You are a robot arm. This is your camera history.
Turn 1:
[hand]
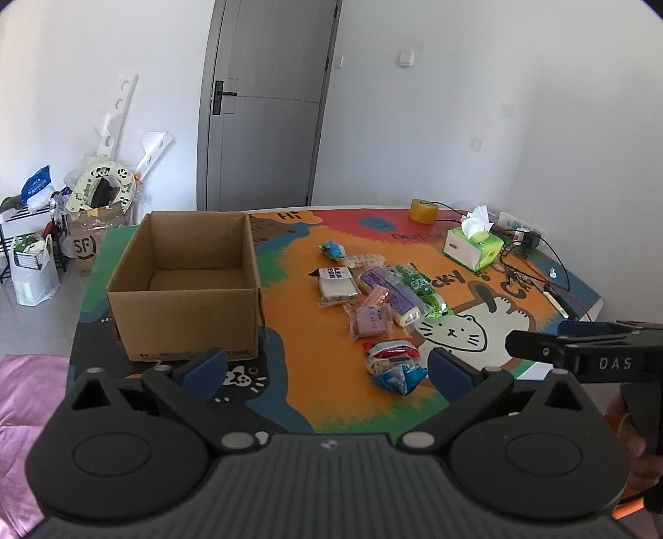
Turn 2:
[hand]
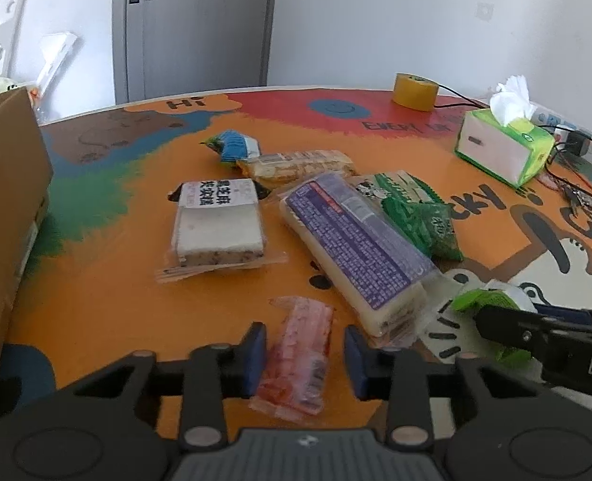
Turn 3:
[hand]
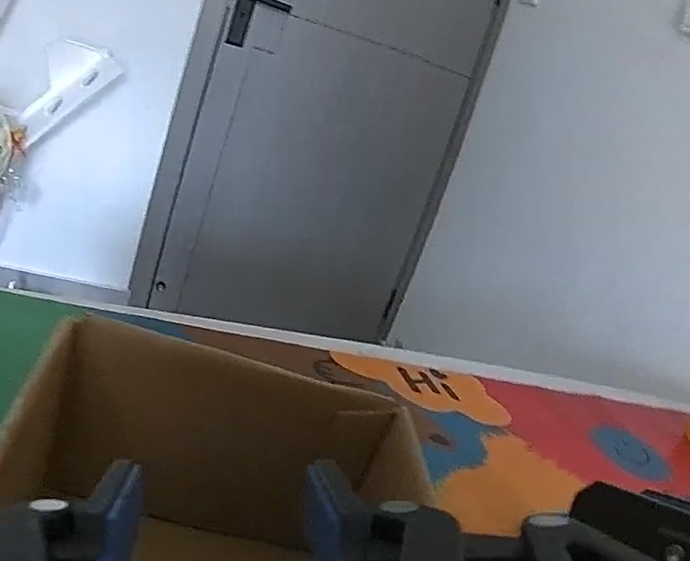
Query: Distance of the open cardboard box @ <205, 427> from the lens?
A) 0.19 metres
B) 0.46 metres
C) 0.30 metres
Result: C) 0.30 metres
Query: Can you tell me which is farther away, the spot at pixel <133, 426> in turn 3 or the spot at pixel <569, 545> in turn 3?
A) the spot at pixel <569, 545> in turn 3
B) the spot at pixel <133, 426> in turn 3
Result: B) the spot at pixel <133, 426> in turn 3
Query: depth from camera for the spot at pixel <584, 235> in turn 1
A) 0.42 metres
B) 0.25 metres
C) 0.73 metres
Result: C) 0.73 metres
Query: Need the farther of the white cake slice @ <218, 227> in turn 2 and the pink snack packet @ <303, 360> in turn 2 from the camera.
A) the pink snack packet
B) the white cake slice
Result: B) the white cake slice
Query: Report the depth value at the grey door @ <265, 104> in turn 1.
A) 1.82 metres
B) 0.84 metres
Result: A) 1.82 metres
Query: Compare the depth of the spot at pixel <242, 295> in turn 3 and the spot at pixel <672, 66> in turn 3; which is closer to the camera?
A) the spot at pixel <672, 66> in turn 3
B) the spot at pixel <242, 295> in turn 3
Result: A) the spot at pixel <672, 66> in turn 3
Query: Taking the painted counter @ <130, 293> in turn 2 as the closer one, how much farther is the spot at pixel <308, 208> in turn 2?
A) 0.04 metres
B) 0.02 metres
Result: A) 0.04 metres
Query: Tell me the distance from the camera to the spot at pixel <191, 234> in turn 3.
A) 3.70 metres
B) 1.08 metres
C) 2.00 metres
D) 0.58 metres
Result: C) 2.00 metres
